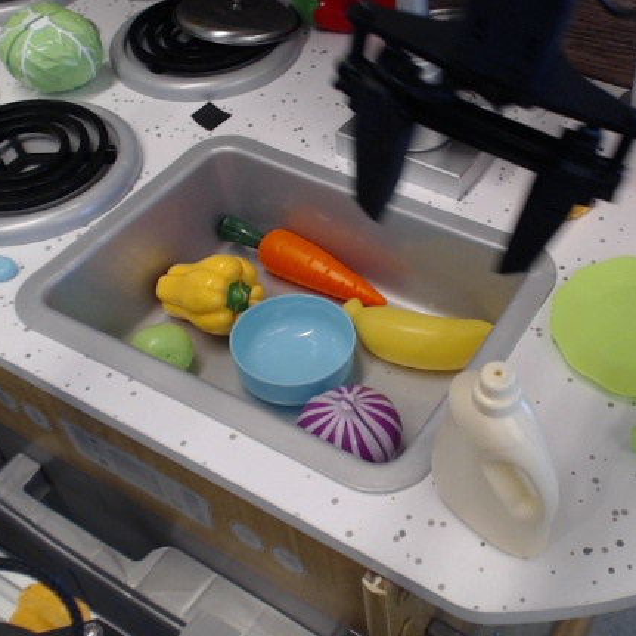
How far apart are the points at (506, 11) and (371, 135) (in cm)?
6.0
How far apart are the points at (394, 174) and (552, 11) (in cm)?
9.0
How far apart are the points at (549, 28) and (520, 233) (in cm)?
6.8
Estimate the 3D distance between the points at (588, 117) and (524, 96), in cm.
2.0
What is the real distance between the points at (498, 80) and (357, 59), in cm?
4.9
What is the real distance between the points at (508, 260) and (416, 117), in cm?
5.6
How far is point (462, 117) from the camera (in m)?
0.284
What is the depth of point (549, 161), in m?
0.274
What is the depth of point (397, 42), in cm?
27.2
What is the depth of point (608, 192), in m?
0.285
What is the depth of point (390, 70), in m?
0.280
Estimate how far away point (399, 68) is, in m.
0.279
